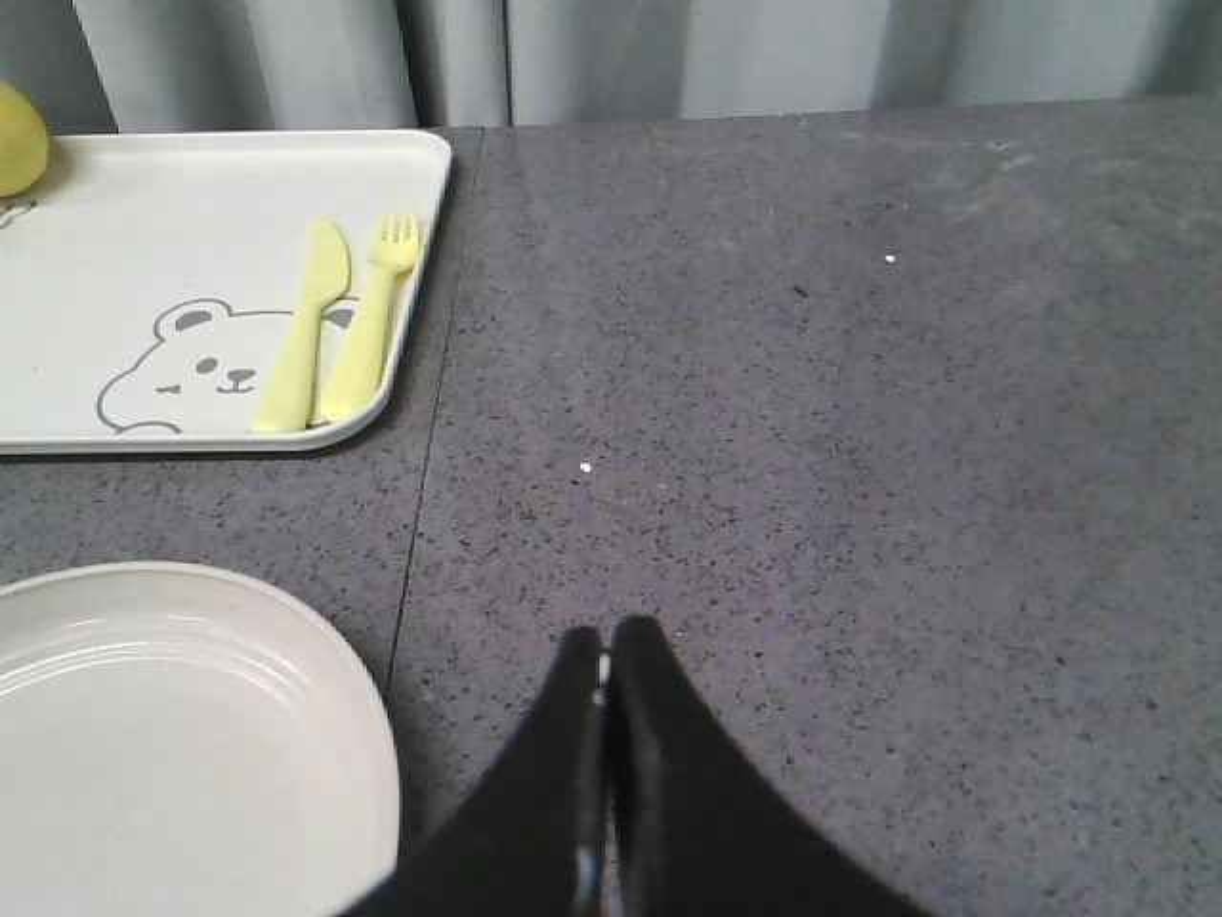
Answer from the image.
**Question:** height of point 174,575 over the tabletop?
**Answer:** Its height is 2.5 cm.

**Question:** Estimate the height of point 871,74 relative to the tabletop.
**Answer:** Its height is 1.7 cm.

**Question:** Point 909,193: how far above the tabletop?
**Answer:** Its height is 0.0 cm.

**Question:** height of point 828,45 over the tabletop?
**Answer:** It's 3.5 cm up.

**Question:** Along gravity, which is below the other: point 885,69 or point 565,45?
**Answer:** It's point 885,69.

